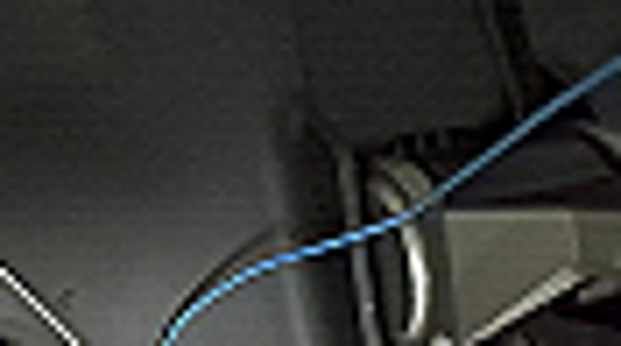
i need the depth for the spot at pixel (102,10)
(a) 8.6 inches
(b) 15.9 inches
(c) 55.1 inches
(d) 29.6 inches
b
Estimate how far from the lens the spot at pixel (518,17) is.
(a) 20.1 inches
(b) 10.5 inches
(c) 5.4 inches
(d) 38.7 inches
a
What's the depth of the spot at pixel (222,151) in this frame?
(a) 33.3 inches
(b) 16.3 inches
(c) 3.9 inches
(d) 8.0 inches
b
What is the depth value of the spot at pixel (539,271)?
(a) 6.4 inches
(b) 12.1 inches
b
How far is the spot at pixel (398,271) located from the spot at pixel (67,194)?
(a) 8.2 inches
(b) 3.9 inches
a
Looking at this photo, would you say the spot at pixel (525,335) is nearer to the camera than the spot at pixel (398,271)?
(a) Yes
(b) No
a
